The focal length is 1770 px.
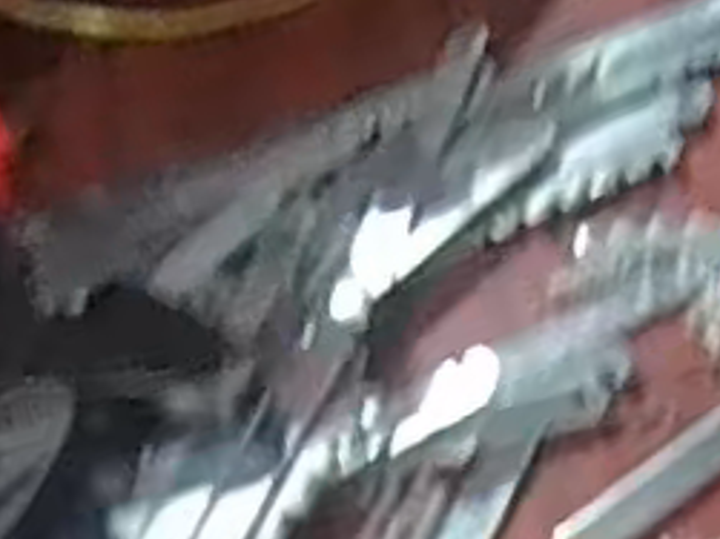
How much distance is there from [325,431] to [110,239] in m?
0.089

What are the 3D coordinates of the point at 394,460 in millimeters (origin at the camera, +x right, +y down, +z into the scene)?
(9, 48, 455)

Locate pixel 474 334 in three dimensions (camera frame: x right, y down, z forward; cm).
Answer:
(3.1, 1.7, 47.8)

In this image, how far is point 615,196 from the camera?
1.666 ft

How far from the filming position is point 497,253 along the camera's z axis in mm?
500

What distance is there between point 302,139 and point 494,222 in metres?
0.064

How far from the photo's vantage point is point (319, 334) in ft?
1.558

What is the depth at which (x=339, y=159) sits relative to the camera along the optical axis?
0.514m

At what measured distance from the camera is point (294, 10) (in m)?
0.573

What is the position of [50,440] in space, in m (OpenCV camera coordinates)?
(-0.074, 0.040, 0.432)

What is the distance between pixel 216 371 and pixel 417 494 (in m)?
0.060

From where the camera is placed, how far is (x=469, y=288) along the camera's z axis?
49.0 centimetres

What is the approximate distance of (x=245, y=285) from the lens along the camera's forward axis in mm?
482

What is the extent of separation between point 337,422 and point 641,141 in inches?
5.03

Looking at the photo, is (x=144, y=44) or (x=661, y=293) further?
(x=144, y=44)

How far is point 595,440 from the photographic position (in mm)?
459

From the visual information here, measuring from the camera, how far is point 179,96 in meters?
0.564

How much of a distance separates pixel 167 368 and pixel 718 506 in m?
0.143

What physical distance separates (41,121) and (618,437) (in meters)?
0.212

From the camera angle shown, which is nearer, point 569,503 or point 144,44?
point 569,503
